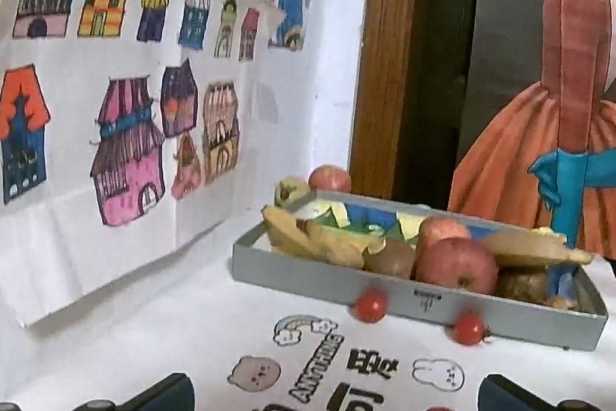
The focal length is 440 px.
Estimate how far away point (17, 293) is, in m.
0.217
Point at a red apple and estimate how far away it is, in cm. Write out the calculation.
Position in the image: (460, 263)
Endpoints: (421, 256), (497, 270)
Size in the image = √((497 − 421)² + (270 − 256)²) = 77 px
Actual size ≈ 6.8 cm
Depth = focal length × actual size / size in the image = 440 × 6.8 / 77 = 38.9 cm
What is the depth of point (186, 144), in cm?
36.5
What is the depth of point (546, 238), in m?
0.361
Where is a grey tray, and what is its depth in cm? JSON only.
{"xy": [519, 320], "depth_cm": 35.1}
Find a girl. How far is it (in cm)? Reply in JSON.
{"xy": [573, 158], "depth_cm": 82.2}
